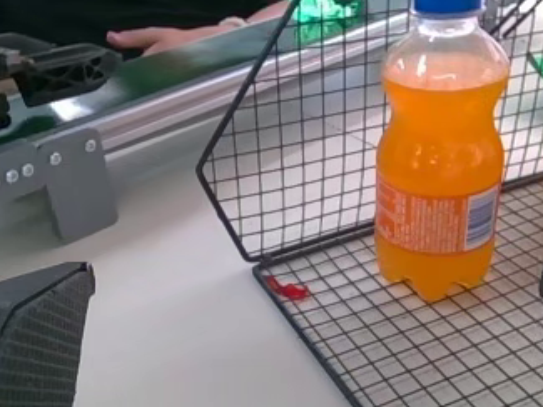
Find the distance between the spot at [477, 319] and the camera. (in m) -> 0.33 m or so.
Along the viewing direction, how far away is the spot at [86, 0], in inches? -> Roughly 35 in.
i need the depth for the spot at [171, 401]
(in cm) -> The depth is 29 cm.
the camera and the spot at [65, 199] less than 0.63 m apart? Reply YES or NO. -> YES
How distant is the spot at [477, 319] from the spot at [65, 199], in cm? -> It's about 25 cm.
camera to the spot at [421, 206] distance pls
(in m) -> Approximately 0.31 m.
